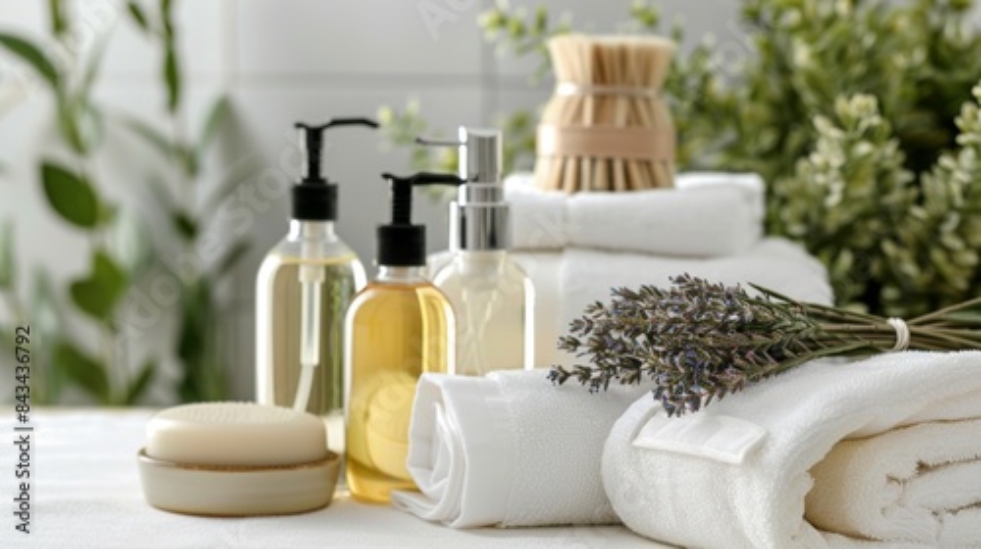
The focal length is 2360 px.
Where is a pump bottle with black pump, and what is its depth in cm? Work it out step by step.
Position in the image: (307, 299)
Opposite edges: (318, 126), (330, 448)
Span in pixels = √((330 − 318)² + (448 − 126)²) = 322 px
Physical span ≈ 17.8 cm
Depth = focal length × physical span ÷ span in pixels = 2360 × 17.8 ÷ 322 = 130.5 cm
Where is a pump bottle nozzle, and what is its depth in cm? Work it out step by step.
Position in the image: (401, 222)
Opposite edges: (391, 265), (422, 173)
Span in pixels = √((422 − 391)² + (265 − 173)²) = 97 px
Physical span ≈ 5.1 cm
Depth = focal length × physical span ÷ span in pixels = 2360 × 5.1 ÷ 97 = 124.1 cm
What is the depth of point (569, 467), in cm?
119.5
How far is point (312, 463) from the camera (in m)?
1.222
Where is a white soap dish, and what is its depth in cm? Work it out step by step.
Position in the image: (236, 461)
Opposite edges: (138, 457), (340, 463)
Span in pixels = √((340 − 138)² + (463 − 457)²) = 202 px
Physical span ≈ 10.3 cm
Depth = focal length × physical span ÷ span in pixels = 2360 × 10.3 ÷ 202 = 120.3 cm
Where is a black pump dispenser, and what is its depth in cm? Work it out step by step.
Position in the image: (312, 179)
Opposite edges: (307, 220), (330, 120)
Span in pixels = √((330 − 307)² + (220 − 120)²) = 103 px
Physical span ≈ 5.7 cm
Depth = focal length × physical span ÷ span in pixels = 2360 × 5.7 ÷ 103 = 130.6 cm
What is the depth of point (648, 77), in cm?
150.7
